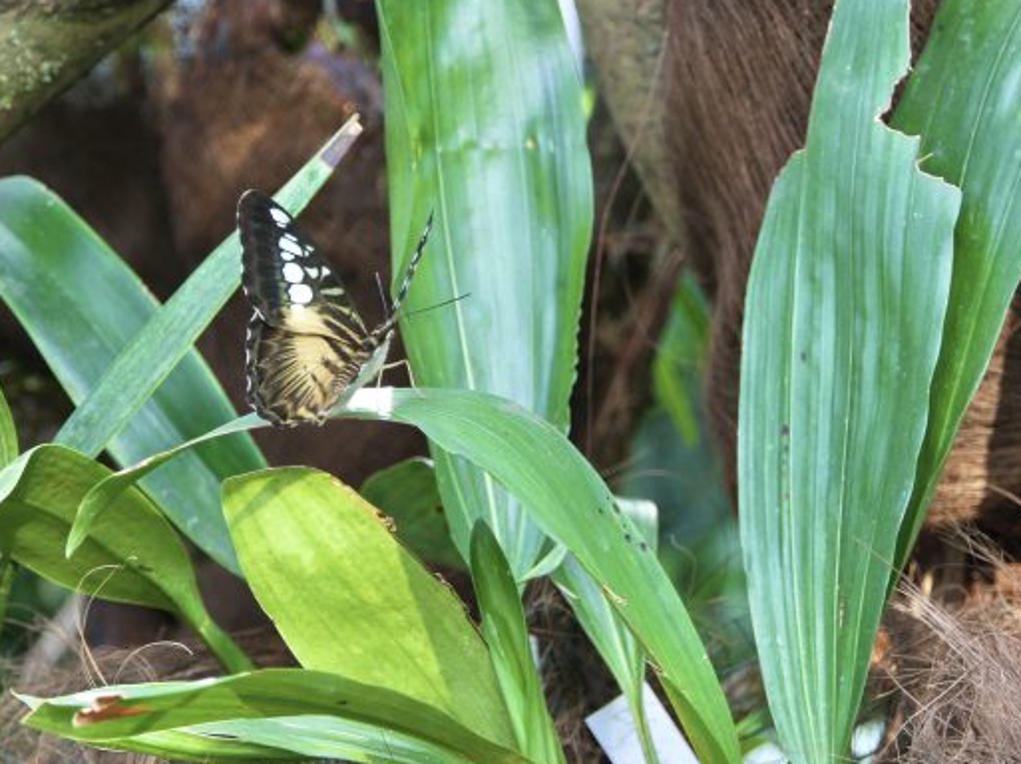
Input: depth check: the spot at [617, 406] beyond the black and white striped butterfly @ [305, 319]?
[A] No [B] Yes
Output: B
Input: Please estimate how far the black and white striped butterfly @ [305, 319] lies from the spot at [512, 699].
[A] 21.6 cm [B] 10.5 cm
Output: B
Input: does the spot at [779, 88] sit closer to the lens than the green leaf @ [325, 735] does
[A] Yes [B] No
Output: B
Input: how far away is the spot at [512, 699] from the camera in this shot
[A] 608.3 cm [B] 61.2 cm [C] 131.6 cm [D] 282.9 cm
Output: B
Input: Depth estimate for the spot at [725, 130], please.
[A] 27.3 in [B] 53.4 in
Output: A
